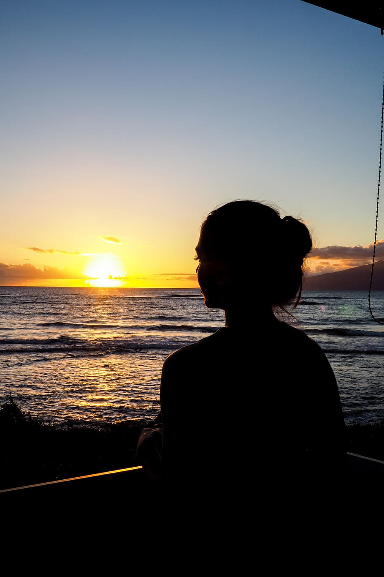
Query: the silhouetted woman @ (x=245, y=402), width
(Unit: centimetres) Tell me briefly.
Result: The silhouetted woman @ (x=245, y=402) is approximately 35.9 cm in width.
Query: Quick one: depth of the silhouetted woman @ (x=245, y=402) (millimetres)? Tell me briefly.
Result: The distance between the lens and the silhouetted woman @ (x=245, y=402) is 890 mm.
